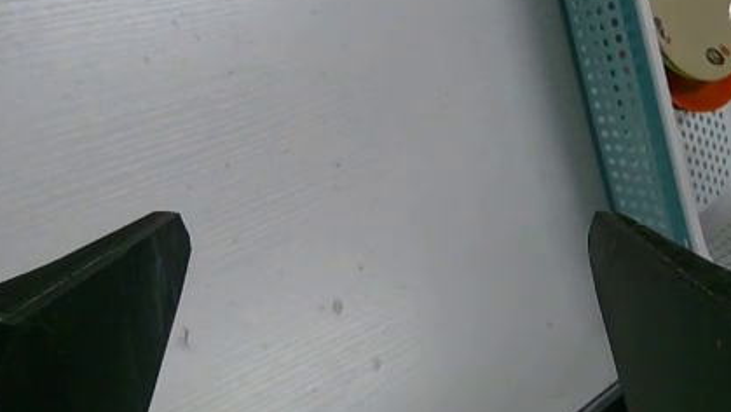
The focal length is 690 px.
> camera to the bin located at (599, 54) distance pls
49.6 centimeters
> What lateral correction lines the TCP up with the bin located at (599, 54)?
right by 14.3 centimeters
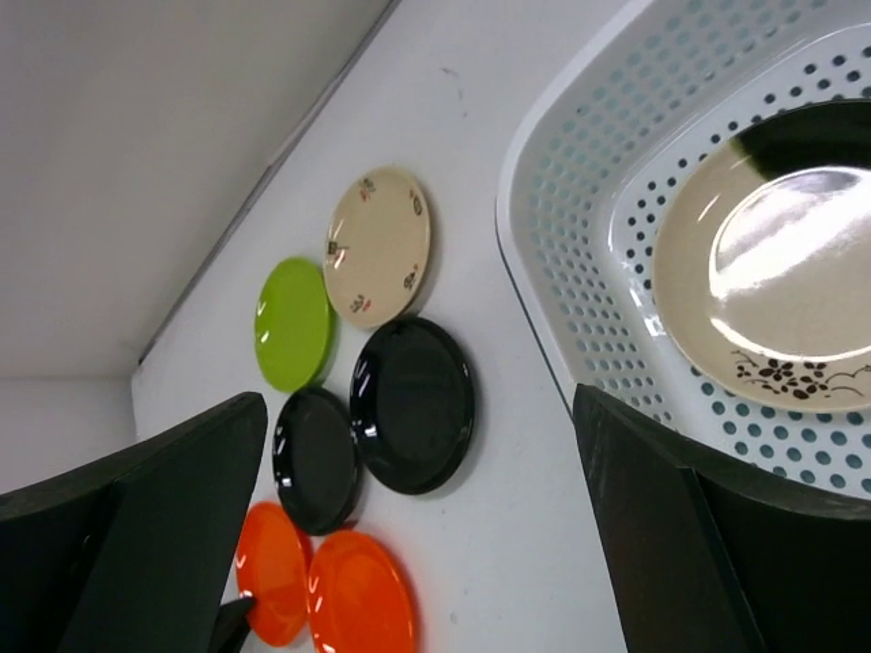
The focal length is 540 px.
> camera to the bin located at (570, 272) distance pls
31.9 centimeters
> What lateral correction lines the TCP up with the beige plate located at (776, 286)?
right by 18.4 centimeters
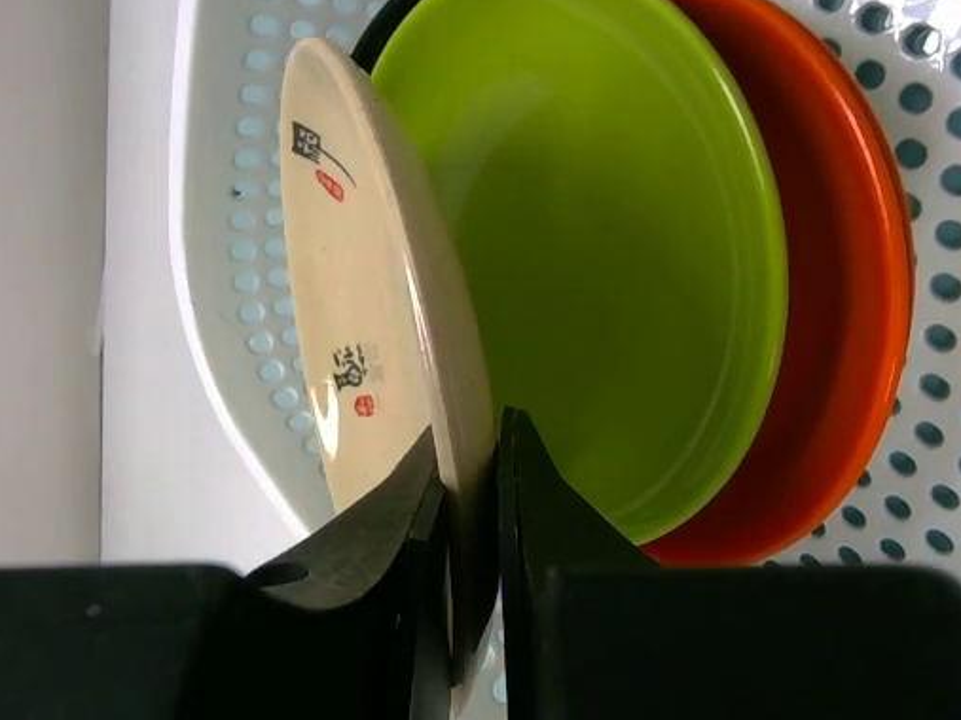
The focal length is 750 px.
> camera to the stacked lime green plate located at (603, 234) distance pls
17.7 centimeters
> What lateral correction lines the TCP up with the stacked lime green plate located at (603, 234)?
right by 2.7 centimeters
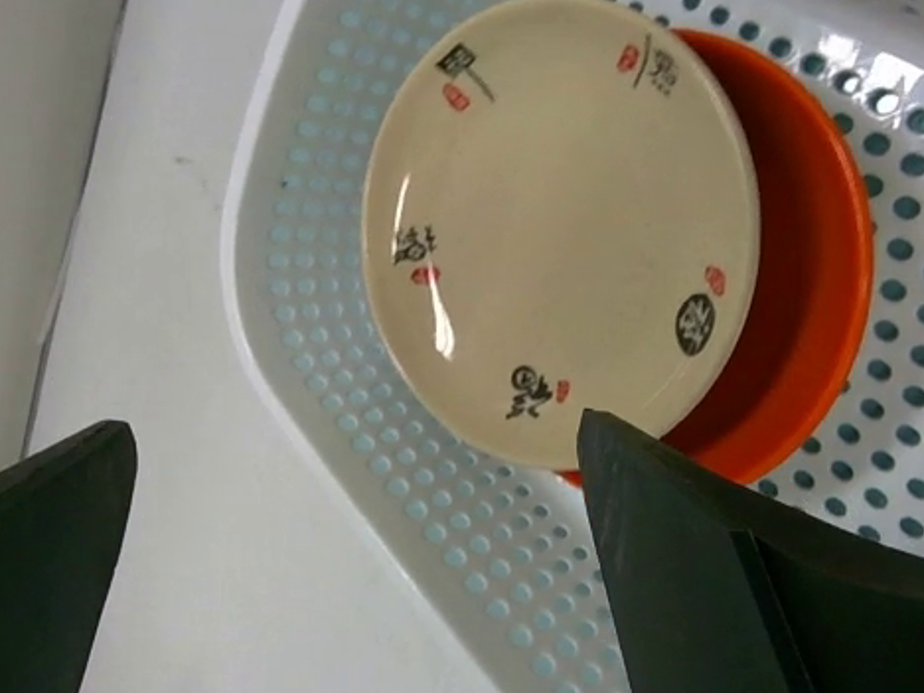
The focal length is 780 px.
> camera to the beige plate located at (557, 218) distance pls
25.4 centimeters
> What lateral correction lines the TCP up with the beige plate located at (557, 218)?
right by 6.3 centimeters
